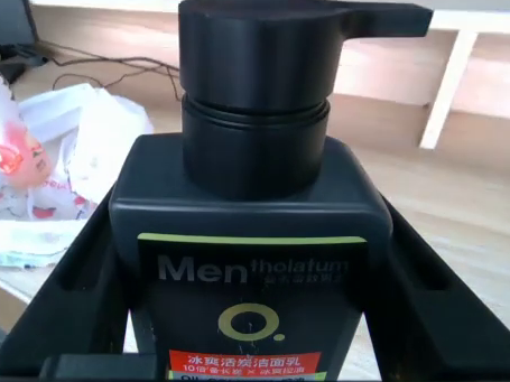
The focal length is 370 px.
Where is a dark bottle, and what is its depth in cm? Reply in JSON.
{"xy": [252, 227], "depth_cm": 8.3}
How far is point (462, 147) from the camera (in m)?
0.482
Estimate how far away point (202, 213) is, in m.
0.082
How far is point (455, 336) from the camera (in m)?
0.069
